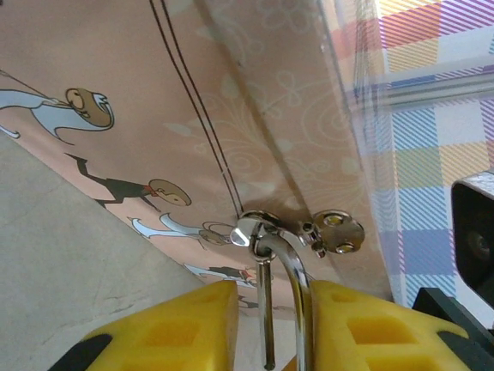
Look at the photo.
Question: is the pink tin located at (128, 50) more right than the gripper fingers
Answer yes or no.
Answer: no

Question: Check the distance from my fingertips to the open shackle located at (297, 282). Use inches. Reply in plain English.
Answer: From the fingertips, the distance to the open shackle located at (297, 282) comes to 0.5 in.

